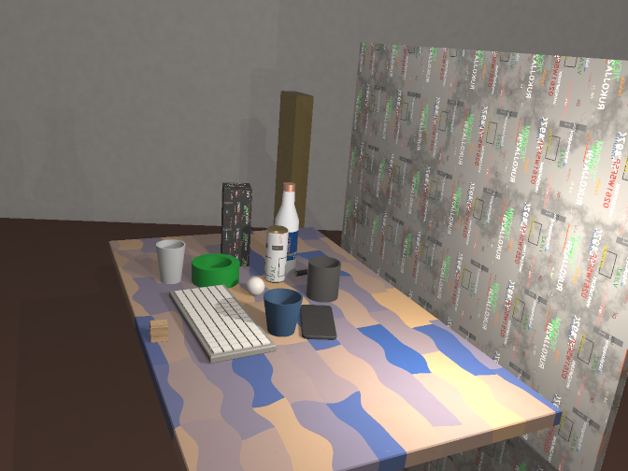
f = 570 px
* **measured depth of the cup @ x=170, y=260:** 1.33 m
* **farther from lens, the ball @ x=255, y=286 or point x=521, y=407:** the ball @ x=255, y=286
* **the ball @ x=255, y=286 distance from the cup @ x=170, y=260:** 0.21 m
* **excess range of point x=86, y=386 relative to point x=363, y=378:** 1.37 m
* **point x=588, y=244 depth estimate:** 1.05 m
